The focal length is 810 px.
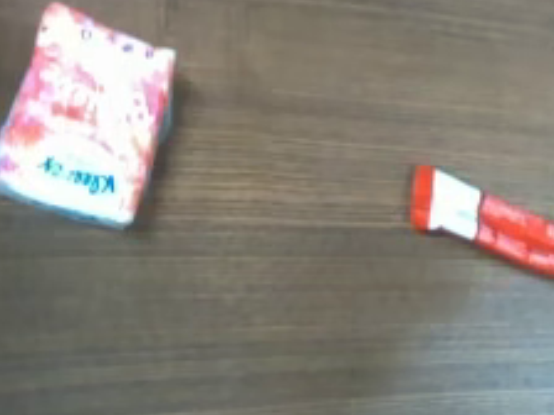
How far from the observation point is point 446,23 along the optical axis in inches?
16.26

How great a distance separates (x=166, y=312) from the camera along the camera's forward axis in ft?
1.109

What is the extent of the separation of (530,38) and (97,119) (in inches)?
9.37

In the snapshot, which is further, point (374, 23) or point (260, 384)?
point (374, 23)

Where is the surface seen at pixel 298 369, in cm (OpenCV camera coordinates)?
(1.0, 7.2, 34.9)

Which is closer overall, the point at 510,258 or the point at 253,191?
the point at 253,191

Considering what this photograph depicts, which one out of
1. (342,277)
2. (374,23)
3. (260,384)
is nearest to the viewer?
(260,384)

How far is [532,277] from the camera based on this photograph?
0.397 m

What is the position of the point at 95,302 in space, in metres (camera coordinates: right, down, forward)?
(-0.073, 0.039, 0.330)

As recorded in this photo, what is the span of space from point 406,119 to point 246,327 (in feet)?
0.428

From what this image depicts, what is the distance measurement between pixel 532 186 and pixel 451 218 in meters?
0.060

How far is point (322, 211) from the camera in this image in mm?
369

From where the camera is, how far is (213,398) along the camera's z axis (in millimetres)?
335

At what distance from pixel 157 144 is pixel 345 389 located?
0.134 m

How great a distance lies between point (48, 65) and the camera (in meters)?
0.318

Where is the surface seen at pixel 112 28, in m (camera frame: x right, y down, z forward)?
(-0.063, -0.069, 0.330)

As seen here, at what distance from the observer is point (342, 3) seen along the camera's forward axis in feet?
1.302

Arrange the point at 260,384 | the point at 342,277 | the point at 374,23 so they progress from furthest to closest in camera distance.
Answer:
1. the point at 374,23
2. the point at 342,277
3. the point at 260,384

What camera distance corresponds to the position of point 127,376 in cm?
32.7

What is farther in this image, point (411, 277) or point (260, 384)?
point (411, 277)

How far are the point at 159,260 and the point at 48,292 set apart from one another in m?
0.046

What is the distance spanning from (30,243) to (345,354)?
0.141 m

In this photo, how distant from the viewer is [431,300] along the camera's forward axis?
0.376 m
